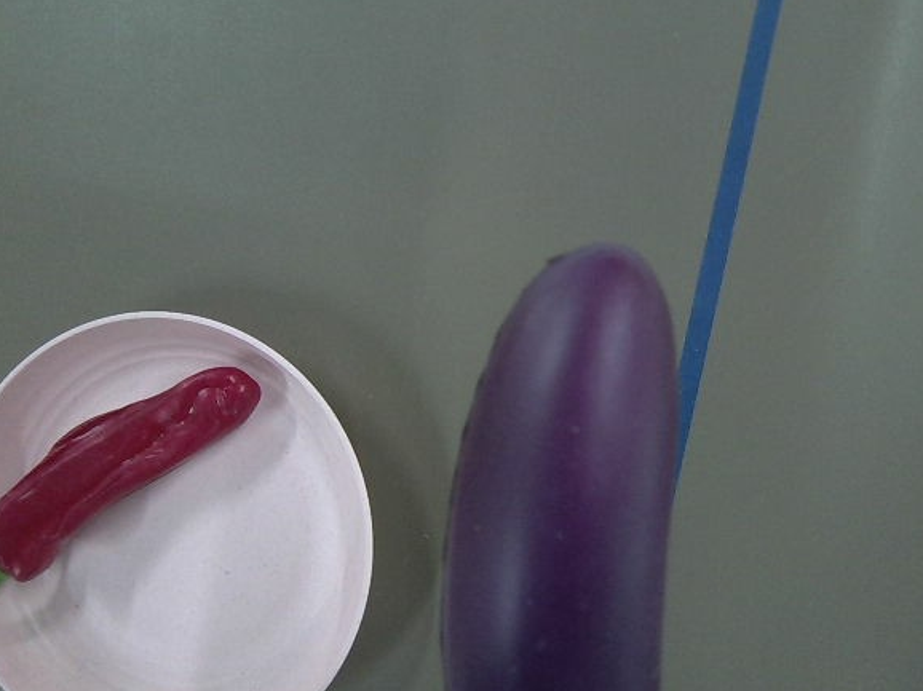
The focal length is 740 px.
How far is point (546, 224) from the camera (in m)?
0.335
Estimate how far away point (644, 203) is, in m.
0.329
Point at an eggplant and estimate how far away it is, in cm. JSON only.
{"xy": [561, 501], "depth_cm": 15.8}
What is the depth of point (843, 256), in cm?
31.8
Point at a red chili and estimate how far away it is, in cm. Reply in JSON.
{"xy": [128, 446], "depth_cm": 32.7}
